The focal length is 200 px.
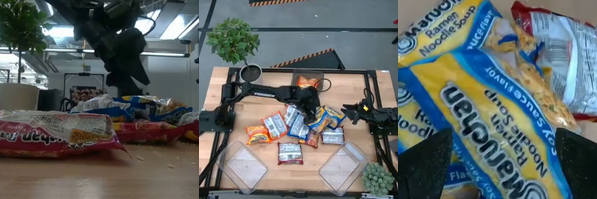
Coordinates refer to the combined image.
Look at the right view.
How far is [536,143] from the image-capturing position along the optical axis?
14.4cm

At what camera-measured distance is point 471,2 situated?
0.639ft

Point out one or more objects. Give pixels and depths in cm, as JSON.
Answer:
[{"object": "blue-and-yellow packet", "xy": [495, 128], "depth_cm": 13.3}]

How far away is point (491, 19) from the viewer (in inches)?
7.67

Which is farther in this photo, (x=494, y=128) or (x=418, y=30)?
(x=418, y=30)

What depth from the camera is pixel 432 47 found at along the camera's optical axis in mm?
179

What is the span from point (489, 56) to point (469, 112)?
0.047m

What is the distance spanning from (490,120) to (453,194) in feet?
0.215

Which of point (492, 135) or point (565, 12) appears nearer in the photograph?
point (492, 135)

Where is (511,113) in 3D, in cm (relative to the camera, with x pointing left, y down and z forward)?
(-1.0, 1.0, 14.3)

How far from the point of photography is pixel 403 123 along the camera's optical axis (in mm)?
149

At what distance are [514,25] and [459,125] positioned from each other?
0.428ft

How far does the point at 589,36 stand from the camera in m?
0.238

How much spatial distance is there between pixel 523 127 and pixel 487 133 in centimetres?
2.9

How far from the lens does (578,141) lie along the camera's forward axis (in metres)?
0.089

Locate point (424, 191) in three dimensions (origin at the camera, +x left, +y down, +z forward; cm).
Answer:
(2.6, 3.2, 6.8)

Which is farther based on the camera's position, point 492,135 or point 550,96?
point 550,96

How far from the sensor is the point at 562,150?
0.324ft
